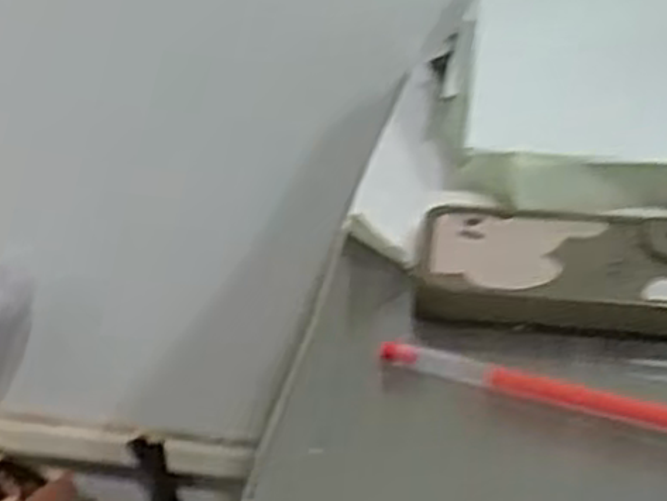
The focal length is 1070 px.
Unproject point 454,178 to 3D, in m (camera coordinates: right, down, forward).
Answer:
(0.059, -0.035, 0.518)

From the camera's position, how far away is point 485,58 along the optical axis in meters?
0.589

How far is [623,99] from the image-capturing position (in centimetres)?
61.8

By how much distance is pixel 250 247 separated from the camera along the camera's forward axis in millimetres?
737

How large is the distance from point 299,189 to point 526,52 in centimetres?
18.0

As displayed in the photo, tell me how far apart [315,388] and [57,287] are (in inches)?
17.56

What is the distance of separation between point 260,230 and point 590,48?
258 mm

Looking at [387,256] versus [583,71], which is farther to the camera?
[583,71]

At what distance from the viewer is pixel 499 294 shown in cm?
40.7

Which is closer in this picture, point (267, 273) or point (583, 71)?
point (583, 71)

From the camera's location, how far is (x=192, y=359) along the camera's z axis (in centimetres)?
80.8

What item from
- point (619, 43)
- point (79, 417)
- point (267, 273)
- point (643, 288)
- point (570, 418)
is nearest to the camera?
point (570, 418)

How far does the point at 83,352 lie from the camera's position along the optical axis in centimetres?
82.3

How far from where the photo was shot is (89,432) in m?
0.866

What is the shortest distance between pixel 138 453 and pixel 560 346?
528mm

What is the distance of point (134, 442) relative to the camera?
85.1 cm

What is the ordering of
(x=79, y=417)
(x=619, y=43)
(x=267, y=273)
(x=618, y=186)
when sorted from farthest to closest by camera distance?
(x=79, y=417)
(x=267, y=273)
(x=619, y=43)
(x=618, y=186)

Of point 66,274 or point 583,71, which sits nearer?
point 583,71

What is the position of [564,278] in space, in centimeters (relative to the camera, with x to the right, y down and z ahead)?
(8.9, 1.1, 41.3)

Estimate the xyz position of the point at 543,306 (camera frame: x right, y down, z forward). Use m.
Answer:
(0.079, 0.021, 0.403)

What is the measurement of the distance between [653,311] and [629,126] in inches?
10.37

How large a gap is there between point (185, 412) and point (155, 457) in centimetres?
5.2

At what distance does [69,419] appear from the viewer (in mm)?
864
